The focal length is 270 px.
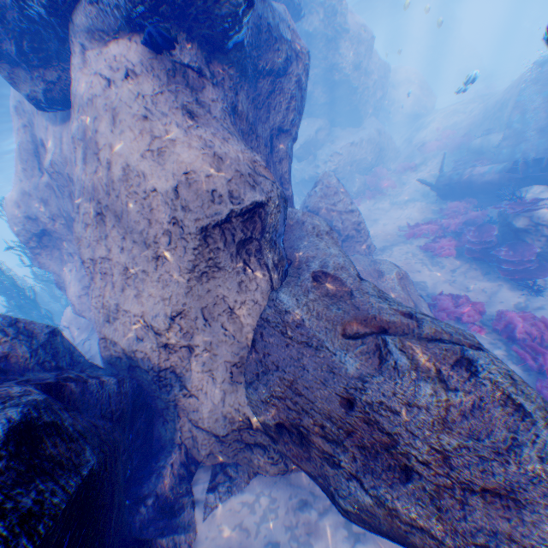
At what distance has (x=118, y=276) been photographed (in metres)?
4.79

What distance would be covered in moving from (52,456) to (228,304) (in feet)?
9.46

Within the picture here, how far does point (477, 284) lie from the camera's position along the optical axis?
991 cm

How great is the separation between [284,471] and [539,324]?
25.7 ft

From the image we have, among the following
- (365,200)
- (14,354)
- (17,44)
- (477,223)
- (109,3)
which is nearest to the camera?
(14,354)

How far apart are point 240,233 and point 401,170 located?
18.9m

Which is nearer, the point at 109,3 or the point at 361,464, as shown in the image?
the point at 361,464

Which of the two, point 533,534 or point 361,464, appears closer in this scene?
point 533,534

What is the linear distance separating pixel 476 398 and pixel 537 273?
8897mm

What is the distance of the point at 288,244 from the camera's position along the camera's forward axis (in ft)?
20.0

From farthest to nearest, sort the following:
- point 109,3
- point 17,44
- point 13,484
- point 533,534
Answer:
point 17,44
point 109,3
point 533,534
point 13,484

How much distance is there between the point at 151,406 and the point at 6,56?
7.78 meters

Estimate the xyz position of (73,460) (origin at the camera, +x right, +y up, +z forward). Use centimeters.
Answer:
(-157, -146, 214)

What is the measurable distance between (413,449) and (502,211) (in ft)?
37.5

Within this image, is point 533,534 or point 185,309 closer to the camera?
point 533,534

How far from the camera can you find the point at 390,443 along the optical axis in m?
3.16

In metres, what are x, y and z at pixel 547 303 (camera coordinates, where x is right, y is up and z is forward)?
(8.45, -0.91, 8.46)

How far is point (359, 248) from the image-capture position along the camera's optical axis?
1149cm

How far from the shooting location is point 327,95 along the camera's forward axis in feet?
62.2

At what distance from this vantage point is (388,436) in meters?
3.18

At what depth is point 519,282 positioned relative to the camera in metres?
9.34

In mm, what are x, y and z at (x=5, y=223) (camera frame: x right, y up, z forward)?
(-53975, 10072, 55094)

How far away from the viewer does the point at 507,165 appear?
37.0 feet
